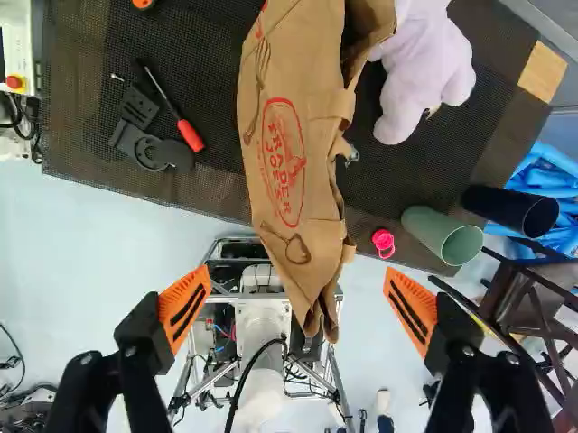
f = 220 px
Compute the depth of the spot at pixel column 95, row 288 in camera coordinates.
1.249 m
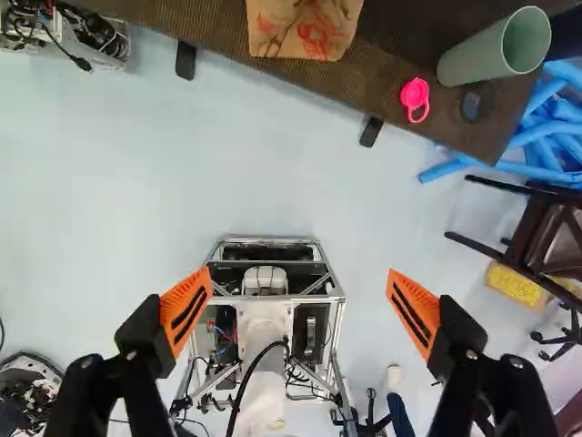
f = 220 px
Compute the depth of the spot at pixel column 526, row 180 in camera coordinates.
1.255 m
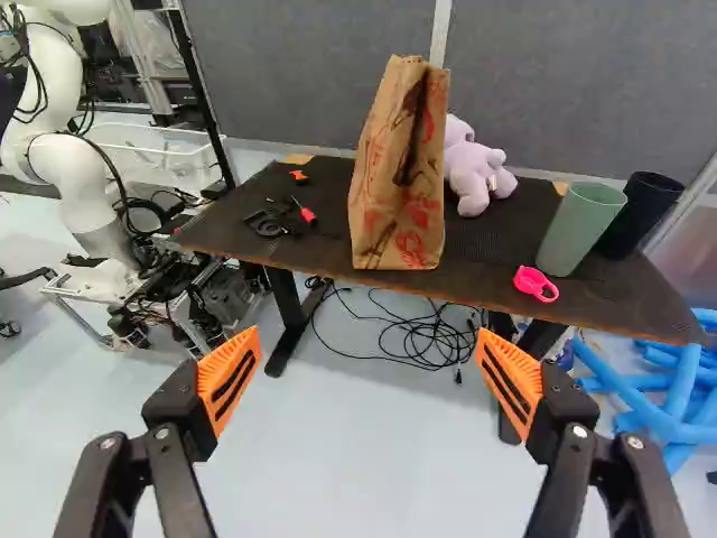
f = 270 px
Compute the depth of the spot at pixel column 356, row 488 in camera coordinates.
0.794 m
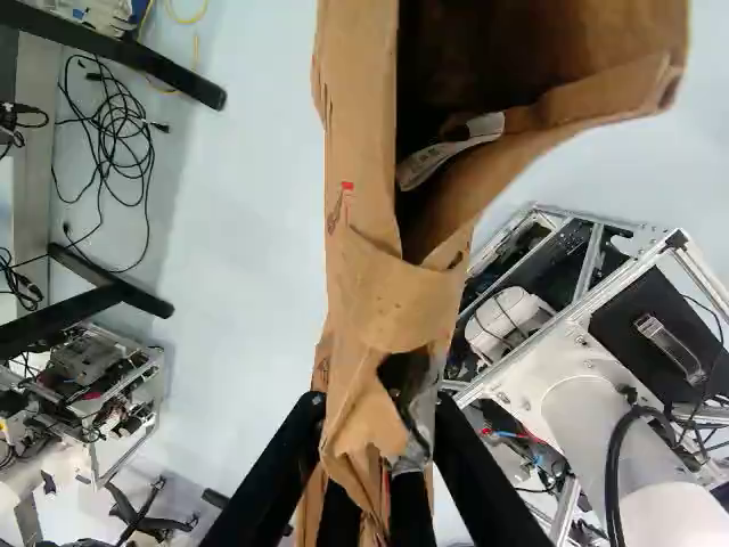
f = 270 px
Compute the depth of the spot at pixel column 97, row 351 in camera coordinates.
1.103 m
